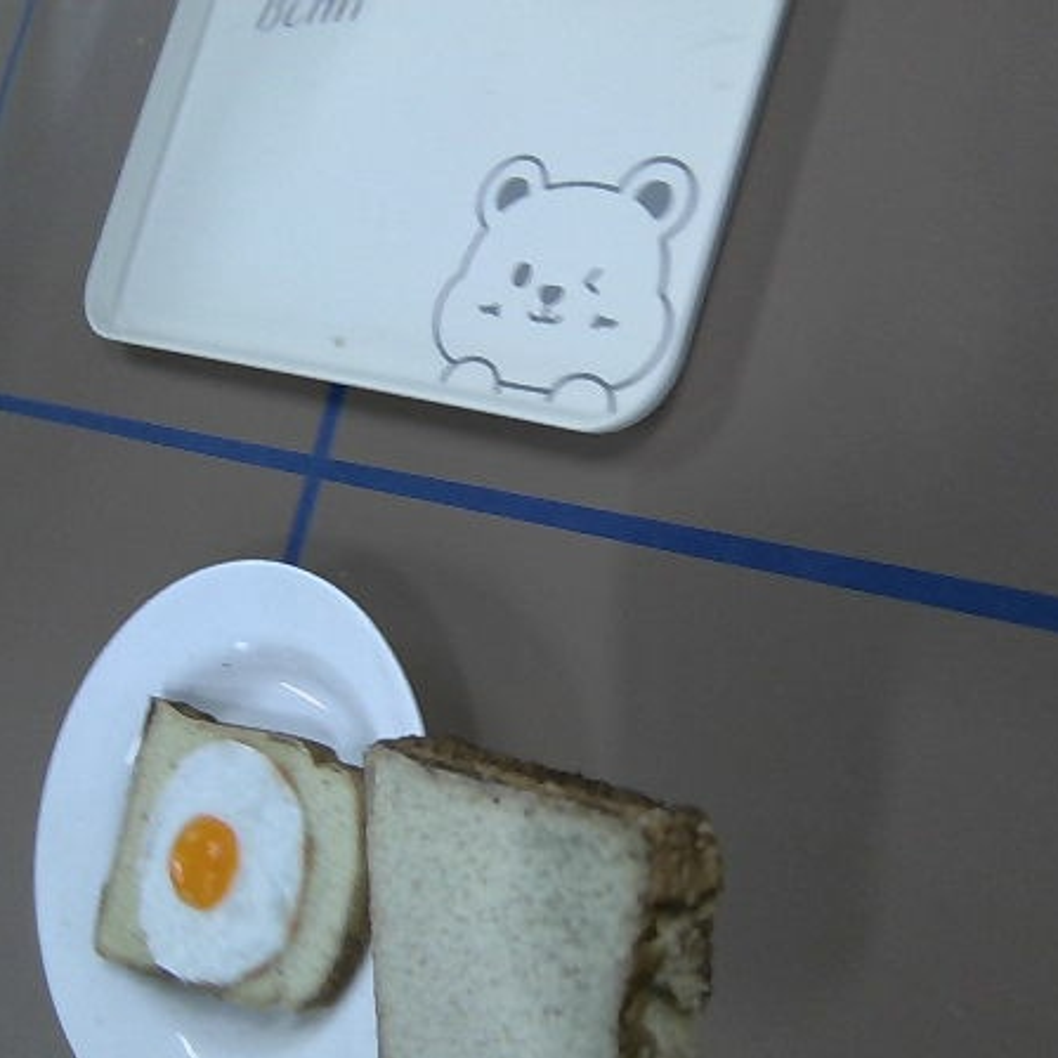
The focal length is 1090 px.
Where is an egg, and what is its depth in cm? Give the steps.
Location: (223, 867)
Opposite edges: (202, 981), (242, 746)
Apparent size = √((242 - 202)² + (981 - 746)²) = 238 px
Physical size ≈ 9.1 cm
Distance = focal length × physical size / apparent size = 1090 × 9.1 / 238 = 41.7 cm
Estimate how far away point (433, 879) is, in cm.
17.0
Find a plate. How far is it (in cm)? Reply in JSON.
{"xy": [258, 643], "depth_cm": 45.7}
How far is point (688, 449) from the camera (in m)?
0.392
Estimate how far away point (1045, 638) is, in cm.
31.5
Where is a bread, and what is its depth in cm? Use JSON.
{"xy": [541, 898], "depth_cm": 15.5}
